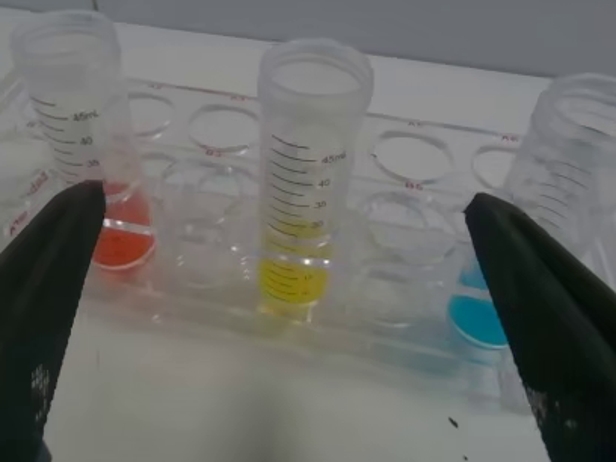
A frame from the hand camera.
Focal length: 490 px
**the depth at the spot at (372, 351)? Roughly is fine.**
21 cm

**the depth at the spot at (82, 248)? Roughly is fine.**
10 cm

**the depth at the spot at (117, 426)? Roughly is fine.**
18 cm

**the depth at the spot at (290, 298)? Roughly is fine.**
19 cm

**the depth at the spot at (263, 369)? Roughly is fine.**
20 cm

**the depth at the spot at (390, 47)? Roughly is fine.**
37 cm

